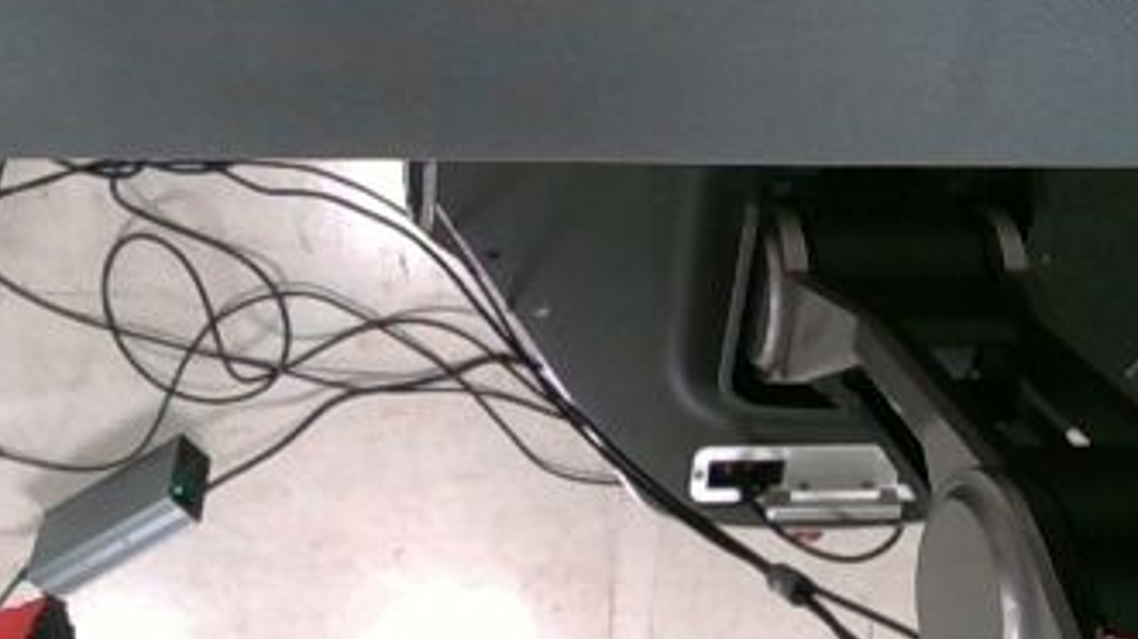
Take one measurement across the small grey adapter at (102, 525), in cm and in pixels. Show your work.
Physical size: about 24.0 cm
Edge pixels: (22, 571), (210, 464)
Apparent size = sqrt((210 - 22)^2 + (571 - 464)^2) = 216 px
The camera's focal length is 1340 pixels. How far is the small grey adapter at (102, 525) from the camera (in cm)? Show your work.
Depth = focal length * physical size / apparent size = 1340 * 24.0 / 216 = 148.9 cm
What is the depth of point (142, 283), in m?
1.33
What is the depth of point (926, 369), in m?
0.72
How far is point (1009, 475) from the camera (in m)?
0.56
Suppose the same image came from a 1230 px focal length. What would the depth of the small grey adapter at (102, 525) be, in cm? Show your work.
Depth = focal length * physical size / apparent size = 1230 * 24.0 / 216 = 136.7 cm
